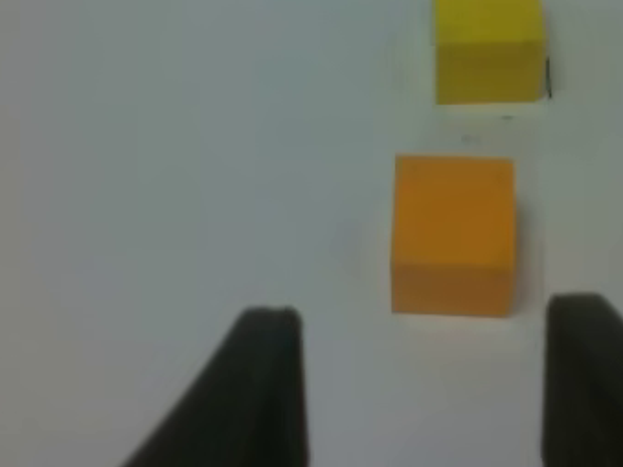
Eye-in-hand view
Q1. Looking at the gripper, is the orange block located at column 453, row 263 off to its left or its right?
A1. Right.

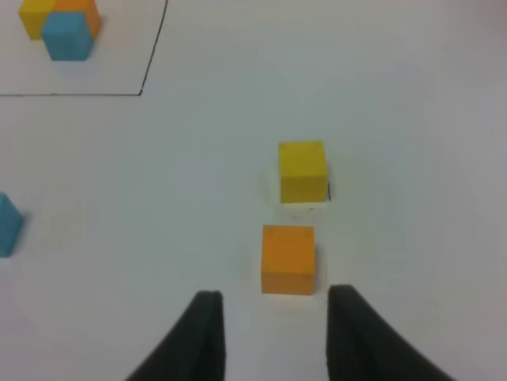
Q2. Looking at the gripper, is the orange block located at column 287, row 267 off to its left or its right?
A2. Right.

